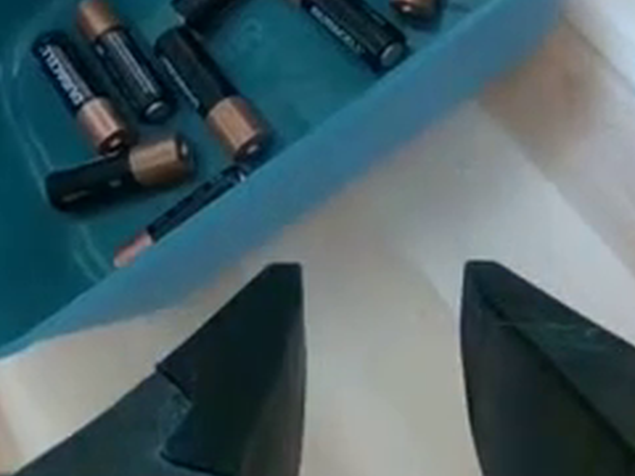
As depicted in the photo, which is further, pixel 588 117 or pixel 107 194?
pixel 107 194

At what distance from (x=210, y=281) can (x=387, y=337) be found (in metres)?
0.057

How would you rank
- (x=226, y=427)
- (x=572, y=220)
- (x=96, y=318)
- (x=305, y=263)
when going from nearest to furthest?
(x=226, y=427)
(x=96, y=318)
(x=572, y=220)
(x=305, y=263)

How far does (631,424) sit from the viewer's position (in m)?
0.068

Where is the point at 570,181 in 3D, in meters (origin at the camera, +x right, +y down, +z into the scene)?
(0.070, -0.016, 0.242)

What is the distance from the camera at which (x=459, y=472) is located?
24.2cm

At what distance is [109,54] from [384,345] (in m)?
0.127

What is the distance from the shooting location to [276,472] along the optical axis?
8.2 cm

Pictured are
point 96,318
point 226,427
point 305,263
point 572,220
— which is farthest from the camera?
point 305,263

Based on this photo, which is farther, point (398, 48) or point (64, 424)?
point (64, 424)

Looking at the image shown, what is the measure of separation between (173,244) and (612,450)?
5.44 inches

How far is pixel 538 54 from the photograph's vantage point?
0.248 metres

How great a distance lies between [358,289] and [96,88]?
4.24 inches

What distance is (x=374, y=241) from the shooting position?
0.257 m

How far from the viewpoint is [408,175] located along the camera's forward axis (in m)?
0.256

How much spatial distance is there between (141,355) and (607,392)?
0.220 m

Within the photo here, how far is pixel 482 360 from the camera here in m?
0.095

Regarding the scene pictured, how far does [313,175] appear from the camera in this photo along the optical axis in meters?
0.215

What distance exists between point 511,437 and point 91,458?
4.3 cm

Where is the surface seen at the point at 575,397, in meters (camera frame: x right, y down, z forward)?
(0.021, 0.013, 0.072)

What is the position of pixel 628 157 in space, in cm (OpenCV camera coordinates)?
(8.5, -2.2, 23.8)

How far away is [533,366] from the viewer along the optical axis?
3.17 inches
